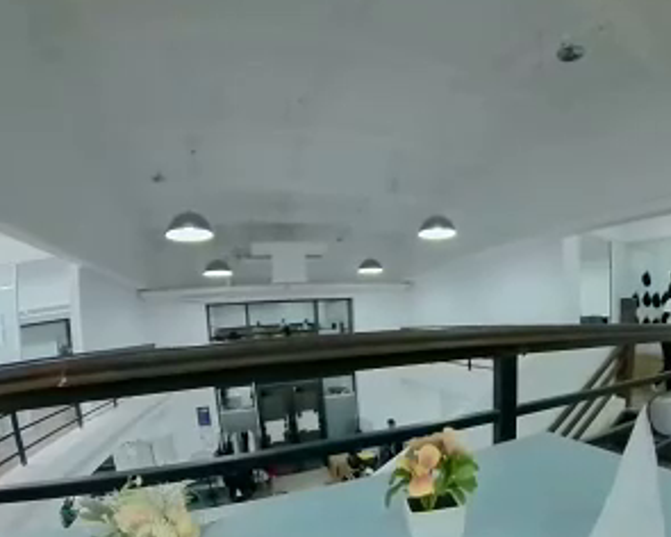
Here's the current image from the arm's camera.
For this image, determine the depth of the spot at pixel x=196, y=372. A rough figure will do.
2 ft
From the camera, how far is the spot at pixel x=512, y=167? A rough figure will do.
14 ft
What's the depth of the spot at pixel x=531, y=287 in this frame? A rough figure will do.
14 ft
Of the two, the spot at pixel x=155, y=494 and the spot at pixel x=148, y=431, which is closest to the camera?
The spot at pixel x=155, y=494
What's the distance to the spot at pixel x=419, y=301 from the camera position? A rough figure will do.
23 ft
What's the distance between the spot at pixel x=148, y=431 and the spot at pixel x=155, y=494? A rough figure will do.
21 ft
